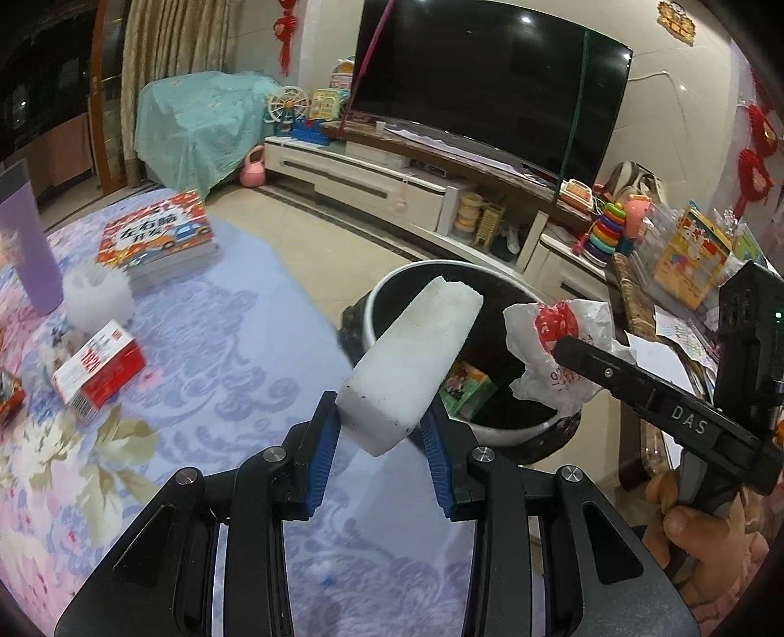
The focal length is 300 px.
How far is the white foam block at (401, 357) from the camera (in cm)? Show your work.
Physical size ≈ 2.7 cm
Edge pixels: (377, 340), (440, 385)
Size in pixels = √((440 - 377)² + (385 - 340)²) = 77 px
Depth = focal length · physical size / size in pixels = 300 · 2.7 / 77 = 10.5 cm
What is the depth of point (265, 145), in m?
1.480
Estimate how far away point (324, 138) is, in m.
1.336
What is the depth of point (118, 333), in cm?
18.5
